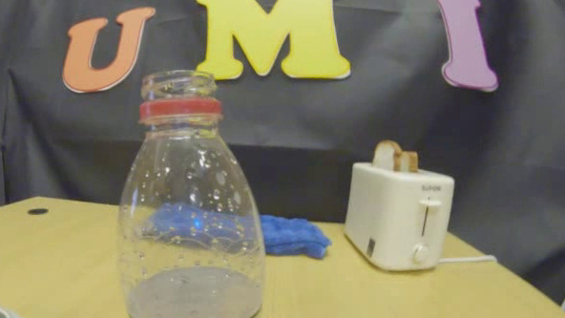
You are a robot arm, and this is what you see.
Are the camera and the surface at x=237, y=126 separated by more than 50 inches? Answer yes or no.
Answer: No.
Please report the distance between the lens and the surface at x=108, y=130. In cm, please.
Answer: The surface at x=108, y=130 sits about 72.0 centimetres away.
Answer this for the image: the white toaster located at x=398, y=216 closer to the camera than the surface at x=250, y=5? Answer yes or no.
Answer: Yes.
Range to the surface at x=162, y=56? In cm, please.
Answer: I'd say 72.3 centimetres.
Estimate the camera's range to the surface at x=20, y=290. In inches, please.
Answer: Approximately 9.4 inches.
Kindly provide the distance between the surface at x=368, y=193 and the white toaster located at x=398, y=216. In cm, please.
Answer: Close to 9.5 centimetres.
